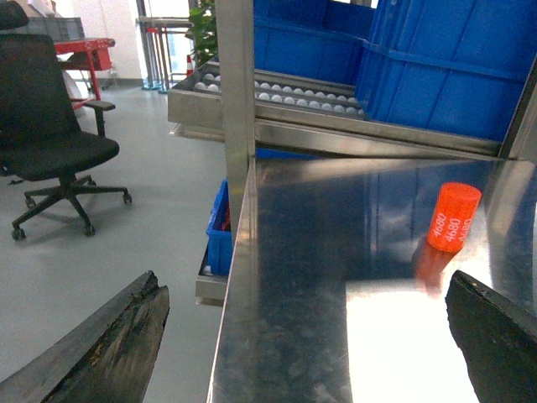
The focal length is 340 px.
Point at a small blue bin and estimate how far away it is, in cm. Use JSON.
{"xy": [320, 54], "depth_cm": 114.9}
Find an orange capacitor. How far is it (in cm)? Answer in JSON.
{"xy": [459, 199], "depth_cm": 41.2}
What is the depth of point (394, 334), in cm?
33.1
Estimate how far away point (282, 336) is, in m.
0.329
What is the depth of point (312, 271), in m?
0.413
